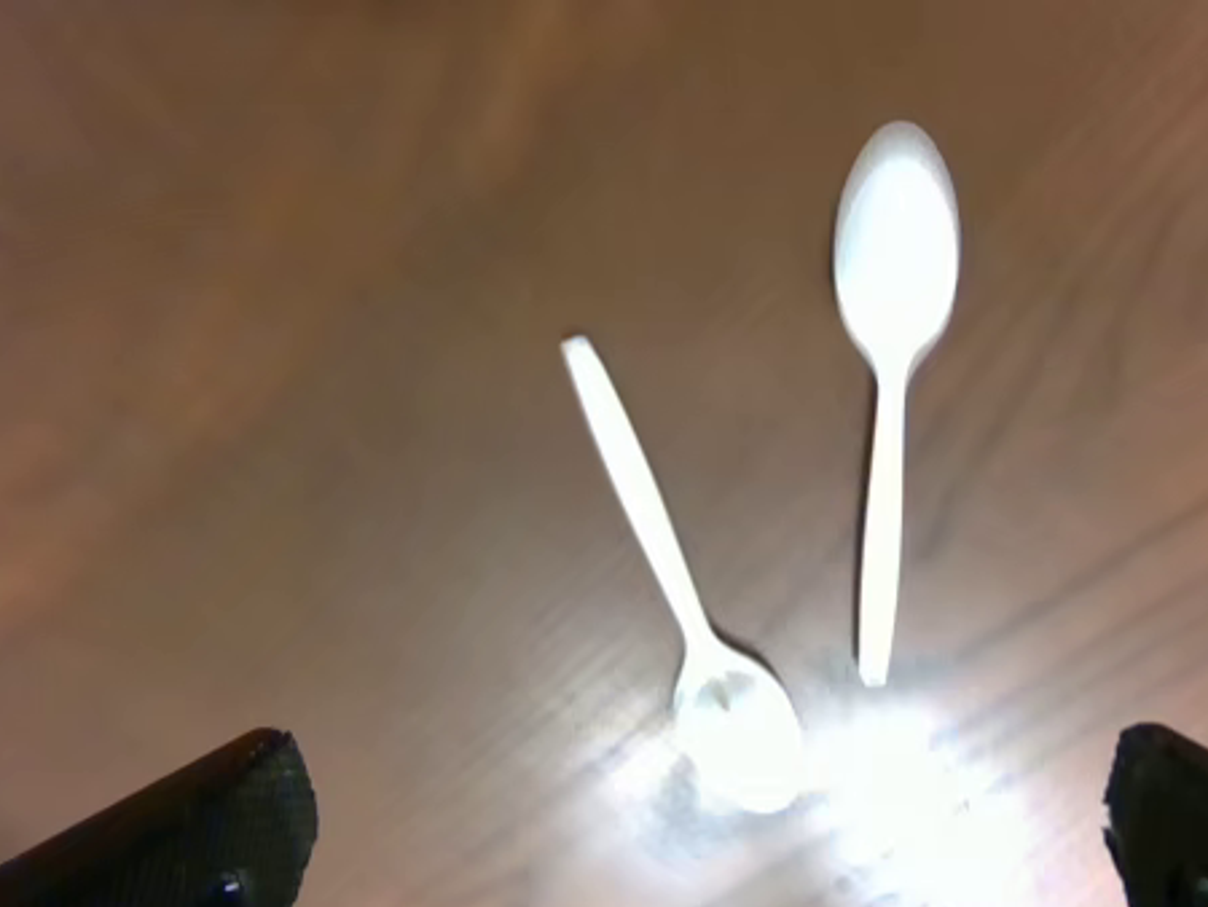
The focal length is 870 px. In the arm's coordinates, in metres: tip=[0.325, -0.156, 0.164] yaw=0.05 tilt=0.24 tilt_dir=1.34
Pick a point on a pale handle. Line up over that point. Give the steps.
Pale handle: pixel (608, 419)
Spot straight below the gripper: (657, 477)
Offset right in the picture ≈ -0.015 m
Offset up in the picture ≈ 0.019 m
Picture right, in the arm's axes = (cos(yaw), sin(yaw)) = (cos(0.05), sin(0.05)) = (0.999, 0.050)
Picture up, in the arm's axes = (-sin(yaw), cos(yaw)) = (-0.050, 0.999)
Move = offset right × picture right + offset up × picture up = -0.015 × (0.999, 0.050) + 0.019 × (-0.050, 0.999) = (-0.016, 0.018) m
New position = tip + move = (0.325, -0.156) + (-0.016, 0.018) = (0.309, -0.138) m
Length of the move = √((-0.016)² + 0.018²) = 0.024 m
Lined up already (within 0.02 m)? 0.024 ≥ 0.02, so no
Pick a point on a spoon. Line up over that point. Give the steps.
Spoon: pixel (895, 242)
Spot straight below the gripper: (657, 477)
Offset right in the picture ≈ 0.072 m
Offset up in the picture ≈ 0.072 m
Picture right, in the arm's axes = (cos(yaw), sin(yaw)) = (cos(0.05), sin(0.05)) = (0.999, 0.050)
Picture up, in the arm's axes = (-sin(yaw), cos(yaw)) = (-0.050, 0.999)
Move = offset right × picture right + offset up × picture up = 0.072 × (0.999, 0.050) + 0.072 × (-0.050, 0.999) = (0.068, 0.076) m
New position = tip + move = (0.325, -0.156) + (0.068, 0.076) = (0.393, -0.080) m
Length of the move = √(0.068² + 0.076²) = 0.102 m
Lined up already (within 0.02 m)? 0.102 ≥ 0.02, so no
